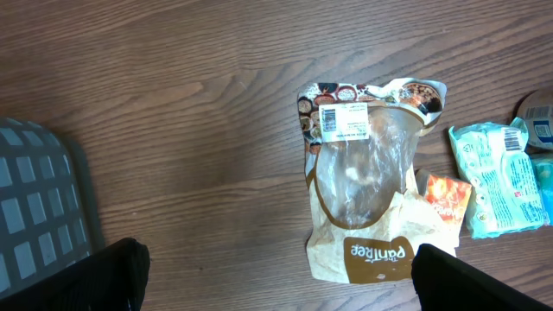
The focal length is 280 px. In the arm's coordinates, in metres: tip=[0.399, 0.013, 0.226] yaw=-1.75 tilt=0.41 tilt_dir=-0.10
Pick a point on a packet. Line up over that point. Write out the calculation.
Packet: at (488, 143)
Going straight down, the gripper lands at: (282, 175)
Gap right in the picture ≈ 0.219 m
Gap up in the picture ≈ 0.040 m
Picture right, in the arm's axes = (cos(yaw), sin(yaw)) = (cos(-1.75), sin(-1.75)) = (-0.178, -0.984)
Picture up, in the arm's axes = (-sin(yaw), cos(yaw)) = (0.984, -0.178)
Move = gap right × picture right + gap up × picture up = 0.219 × (-0.178, -0.984) + 0.040 × (0.984, -0.178) = (0.000, -0.223) m
New position = tip + move = (0.399, 0.013) + (0.000, -0.223) = (0.399, -0.210) m
Length of the move = √(0.000² + (-0.223)²) = 0.223 m
Already lined up (within 0.02 m)? 0.223 ≥ 0.02, so no
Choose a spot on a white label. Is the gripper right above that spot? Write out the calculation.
White label: at (344, 117)
Going straight down, the gripper lands at: (282, 175)
Gap right in the picture ≈ 0.062 m
Gap up in the picture ≈ 0.065 m
Picture right, in the arm's axes = (cos(yaw), sin(yaw)) = (cos(-1.75), sin(-1.75)) = (-0.178, -0.984)
Picture up, in the arm's axes = (-sin(yaw), cos(yaw)) = (0.984, -0.178)
Move = gap right × picture right + gap up × picture up = 0.062 × (-0.178, -0.984) + 0.065 × (0.984, -0.178) = (0.053, -0.073) m
New position = tip + move = (0.399, 0.013) + (0.053, -0.073) = (0.452, -0.060) m
Length of the move = √(0.053² + (-0.073)²) = 0.090 m
Lined up (within 0.02 m)? 0.090 ≥ 0.02, so no
